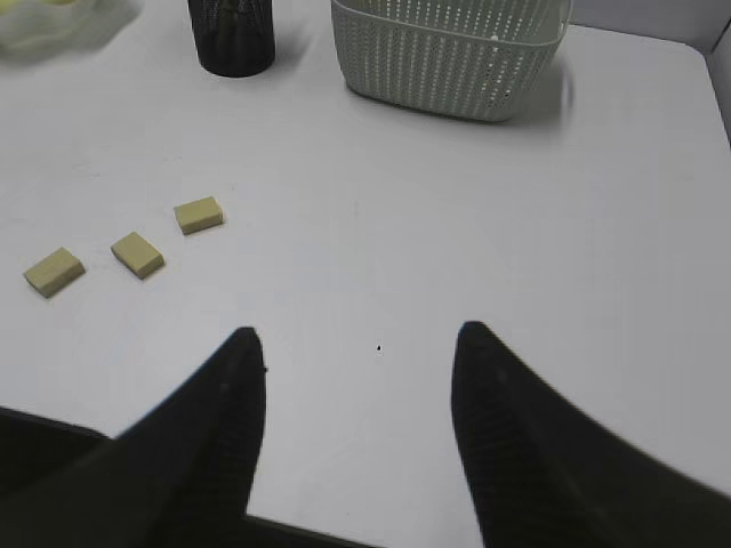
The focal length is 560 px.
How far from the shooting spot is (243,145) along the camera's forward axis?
47.7 centimetres

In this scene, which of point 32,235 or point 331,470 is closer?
point 331,470

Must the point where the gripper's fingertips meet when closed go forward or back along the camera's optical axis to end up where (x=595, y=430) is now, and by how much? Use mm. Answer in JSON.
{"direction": "back", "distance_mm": 41}

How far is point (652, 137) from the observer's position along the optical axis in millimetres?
513

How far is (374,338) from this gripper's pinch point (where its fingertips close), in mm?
251

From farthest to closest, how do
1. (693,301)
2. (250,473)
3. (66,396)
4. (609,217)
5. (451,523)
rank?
1. (609,217)
2. (693,301)
3. (66,396)
4. (451,523)
5. (250,473)

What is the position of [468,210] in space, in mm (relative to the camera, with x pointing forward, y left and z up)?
(445, -80, 34)

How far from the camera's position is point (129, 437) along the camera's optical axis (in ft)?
0.255

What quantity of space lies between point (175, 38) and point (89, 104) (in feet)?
0.392

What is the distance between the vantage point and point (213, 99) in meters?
0.511

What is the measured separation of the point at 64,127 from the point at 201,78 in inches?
4.98

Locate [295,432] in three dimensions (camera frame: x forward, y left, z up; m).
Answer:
(0.329, 0.043, -0.105)

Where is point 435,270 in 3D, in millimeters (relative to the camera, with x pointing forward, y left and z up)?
(407, -49, -12)

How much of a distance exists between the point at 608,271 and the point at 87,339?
1.187 feet

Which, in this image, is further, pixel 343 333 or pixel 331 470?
pixel 343 333

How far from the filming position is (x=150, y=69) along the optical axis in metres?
0.533

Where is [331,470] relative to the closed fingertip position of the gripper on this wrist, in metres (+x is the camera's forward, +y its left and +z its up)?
(0.196, 0.019, -0.097)

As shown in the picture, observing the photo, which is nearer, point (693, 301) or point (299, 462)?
point (299, 462)

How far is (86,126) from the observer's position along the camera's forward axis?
479 millimetres

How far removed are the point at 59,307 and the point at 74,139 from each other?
0.167 meters

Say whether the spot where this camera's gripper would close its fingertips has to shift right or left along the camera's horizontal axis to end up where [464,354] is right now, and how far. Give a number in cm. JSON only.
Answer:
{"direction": "right", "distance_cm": 2.0}

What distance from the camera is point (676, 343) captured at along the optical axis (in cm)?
38.0

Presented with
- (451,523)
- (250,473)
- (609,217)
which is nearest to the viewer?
(250,473)

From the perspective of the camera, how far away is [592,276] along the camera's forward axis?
410mm

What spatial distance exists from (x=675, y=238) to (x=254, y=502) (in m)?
0.360

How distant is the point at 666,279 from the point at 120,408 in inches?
14.95

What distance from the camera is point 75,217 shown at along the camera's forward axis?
0.419 meters
